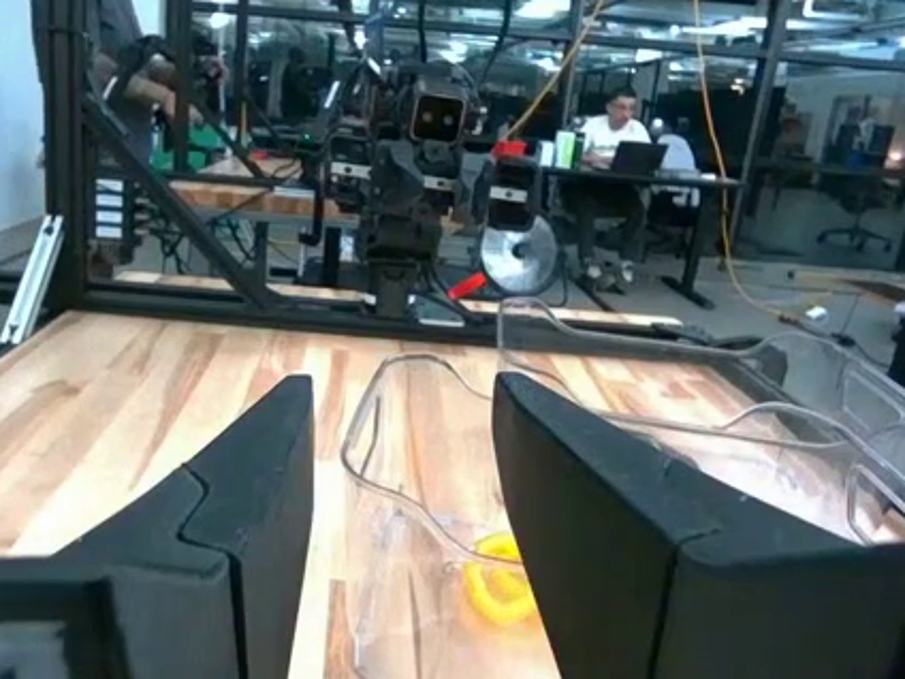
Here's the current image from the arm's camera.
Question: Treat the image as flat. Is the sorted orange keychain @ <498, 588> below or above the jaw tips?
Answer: below

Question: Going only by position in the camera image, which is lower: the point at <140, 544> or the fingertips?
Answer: the point at <140, 544>

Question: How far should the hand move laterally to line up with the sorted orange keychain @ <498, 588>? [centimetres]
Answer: 6.7 centimetres right

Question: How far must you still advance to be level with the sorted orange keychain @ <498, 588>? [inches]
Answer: 7.6 inches

